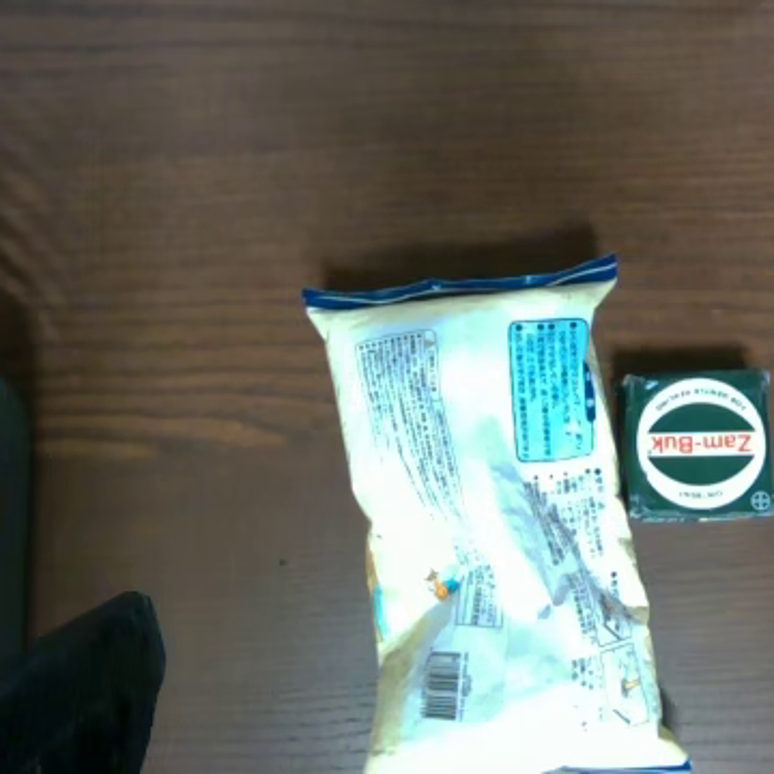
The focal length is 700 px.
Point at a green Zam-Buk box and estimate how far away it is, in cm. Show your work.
Location: (697, 439)
Opposite edges: (623, 450), (771, 442)
Size in the image = sqrt((771 - 623)^2 + (450 - 442)^2) = 148 px
Actual size: about 6.3 cm
Distance from the camera = focal length * actual size / size in the image = 700 * 6.3 / 148 = 29.8 cm
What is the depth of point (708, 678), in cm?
31.0
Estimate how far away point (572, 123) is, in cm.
33.8
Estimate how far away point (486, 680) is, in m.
0.271
